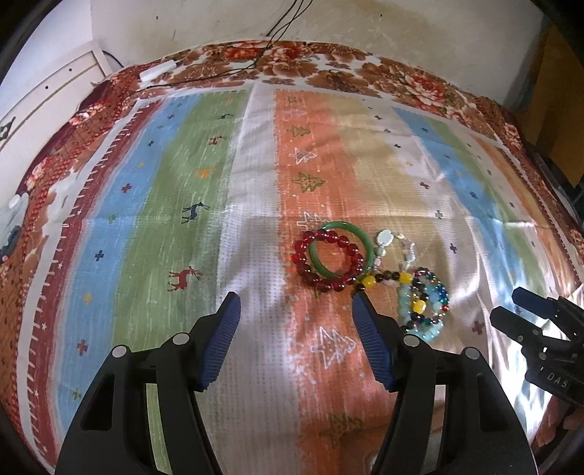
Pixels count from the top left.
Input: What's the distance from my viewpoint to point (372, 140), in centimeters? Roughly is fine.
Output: ~37 cm
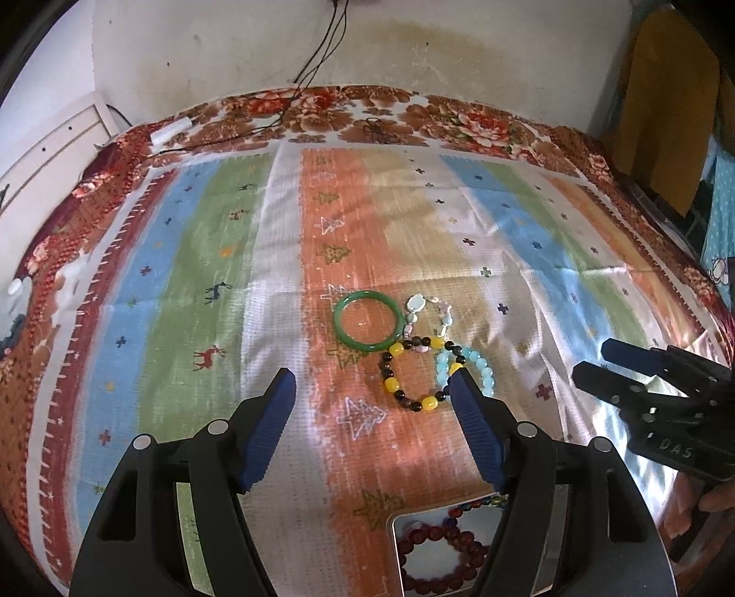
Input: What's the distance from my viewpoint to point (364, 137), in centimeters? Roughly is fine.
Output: ~61 cm
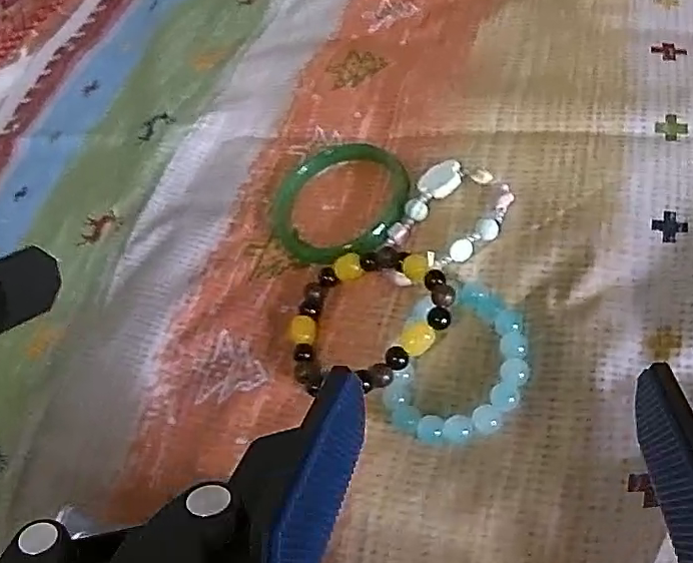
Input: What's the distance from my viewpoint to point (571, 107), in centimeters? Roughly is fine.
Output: ~29 cm
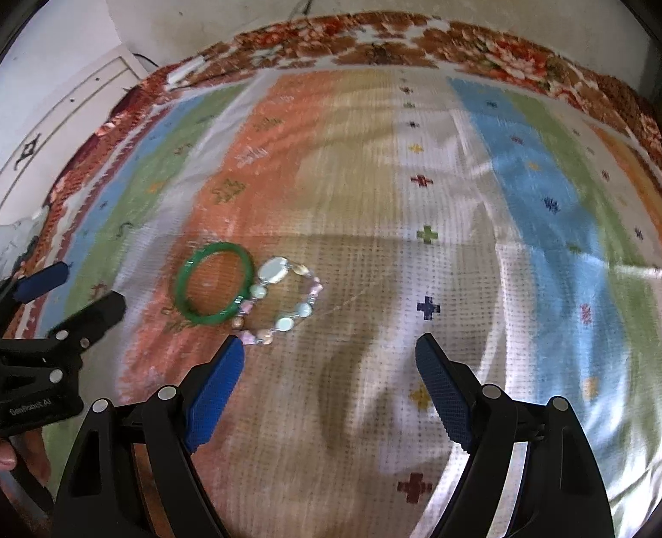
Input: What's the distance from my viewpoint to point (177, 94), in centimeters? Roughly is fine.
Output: ~51 cm
